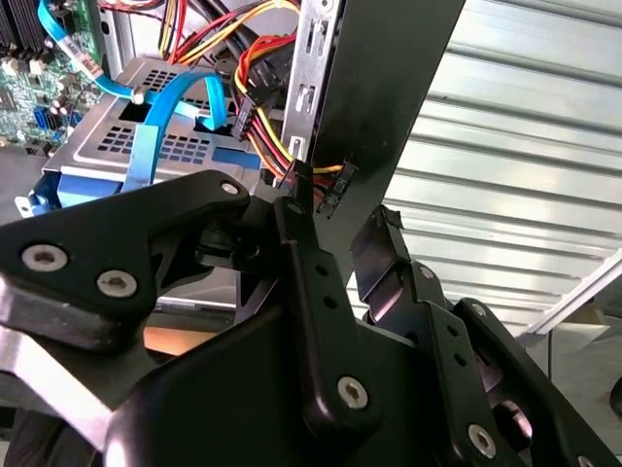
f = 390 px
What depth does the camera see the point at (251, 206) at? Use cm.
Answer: Roughly 11.2cm
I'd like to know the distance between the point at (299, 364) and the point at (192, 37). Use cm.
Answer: Roughly 21.9cm
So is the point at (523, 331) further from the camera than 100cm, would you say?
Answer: No
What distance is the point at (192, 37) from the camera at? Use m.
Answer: Roughly 0.226m
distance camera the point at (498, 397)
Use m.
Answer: Roughly 0.099m
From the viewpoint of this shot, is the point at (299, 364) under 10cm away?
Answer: Yes
